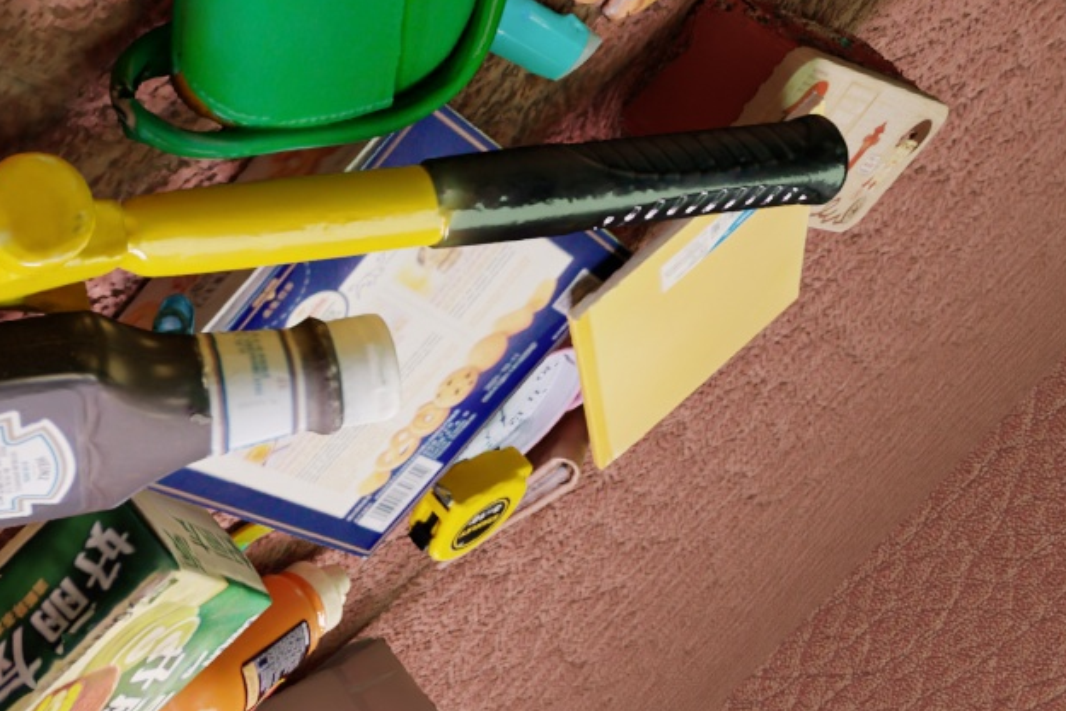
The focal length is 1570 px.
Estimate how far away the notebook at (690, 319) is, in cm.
73.9
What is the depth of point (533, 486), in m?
0.847
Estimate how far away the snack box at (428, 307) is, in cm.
61.8
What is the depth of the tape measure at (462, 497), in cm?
73.1
